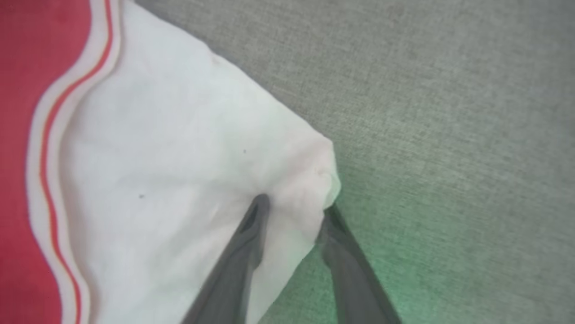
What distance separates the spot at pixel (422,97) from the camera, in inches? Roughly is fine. about 4 in
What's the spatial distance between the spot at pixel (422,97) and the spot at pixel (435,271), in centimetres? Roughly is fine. about 7 cm
